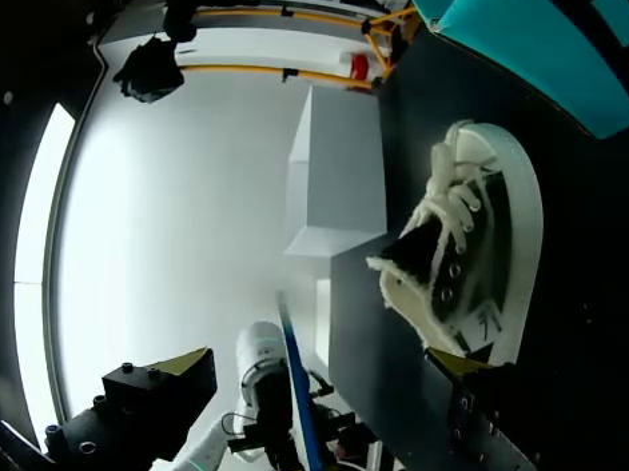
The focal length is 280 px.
Determine the distance from the spot at pixel column 94, row 330 to the shoe at column 452, row 248. Roughly is fine. Say it as you would aloud. -> Two hundred one centimetres.
Determine the distance from the spot at pixel column 230, row 62 to the spot at pixel column 313, row 339. Roughly is fine. Say it as you would aloud. -> Two hundred thirty-three centimetres.
Determine the distance from the spot at pixel column 194, row 276 to the spot at pixel column 196, row 211. Roughly is fine. Say it as you would aloud. -> Forty centimetres.
Determine the distance from the spot at pixel column 444, row 30 to the spot at pixel column 303, row 339. Roughly is fine. Say it as you would aloud. -> One hundred sixty-nine centimetres.
Is the shoe at column 452, row 248 in excess of 10 centimetres from the lens? True or false? -> True.
From this vantage point, how far off is the spot at pixel column 194, row 276? Roughly is fine. Say it as you would aloud. -> One hundred fifty-five centimetres.
Say which is more distant from the camera: the spot at pixel column 196, row 211 or the spot at pixel column 230, row 62. -> The spot at pixel column 230, row 62.
